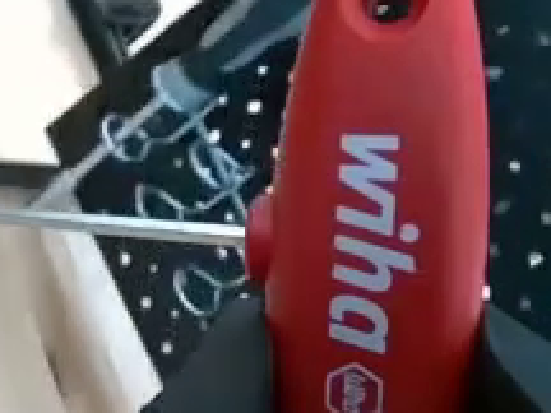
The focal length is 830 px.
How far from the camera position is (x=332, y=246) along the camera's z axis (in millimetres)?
91

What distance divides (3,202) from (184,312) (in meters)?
0.111

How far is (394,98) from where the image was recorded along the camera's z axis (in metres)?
0.088

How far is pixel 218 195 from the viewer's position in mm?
391

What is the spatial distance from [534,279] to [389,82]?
27.0 cm

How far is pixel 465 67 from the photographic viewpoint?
0.089 meters

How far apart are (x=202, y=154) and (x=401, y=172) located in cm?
30.3

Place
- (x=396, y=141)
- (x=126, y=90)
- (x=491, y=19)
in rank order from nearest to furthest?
(x=396, y=141) < (x=491, y=19) < (x=126, y=90)

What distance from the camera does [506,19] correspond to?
1.094ft

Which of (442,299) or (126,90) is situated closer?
(442,299)

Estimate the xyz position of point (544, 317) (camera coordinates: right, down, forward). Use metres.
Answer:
(0.110, 0.045, 0.336)

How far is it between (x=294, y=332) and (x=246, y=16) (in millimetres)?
268

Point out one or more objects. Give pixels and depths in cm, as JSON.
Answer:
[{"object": "T-handle key", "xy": [368, 253], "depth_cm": 9.0}]

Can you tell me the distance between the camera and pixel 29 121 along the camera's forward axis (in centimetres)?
48.9

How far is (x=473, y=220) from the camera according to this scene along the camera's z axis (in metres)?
0.091

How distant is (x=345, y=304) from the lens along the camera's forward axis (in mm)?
92

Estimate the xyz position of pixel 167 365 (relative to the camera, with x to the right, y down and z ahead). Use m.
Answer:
(-0.054, 0.080, 0.418)

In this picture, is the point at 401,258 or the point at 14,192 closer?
the point at 401,258
